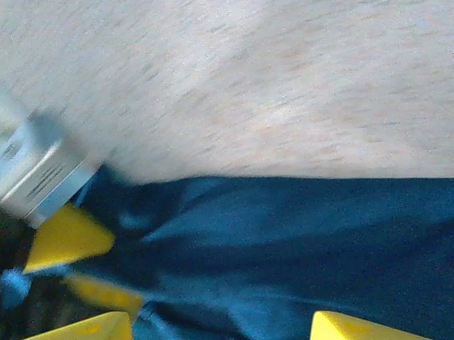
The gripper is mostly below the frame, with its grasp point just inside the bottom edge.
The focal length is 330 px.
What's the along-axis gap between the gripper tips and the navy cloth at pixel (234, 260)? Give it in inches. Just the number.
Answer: 4.3
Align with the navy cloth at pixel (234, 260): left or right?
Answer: right
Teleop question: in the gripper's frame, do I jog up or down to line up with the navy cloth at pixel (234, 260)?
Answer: down
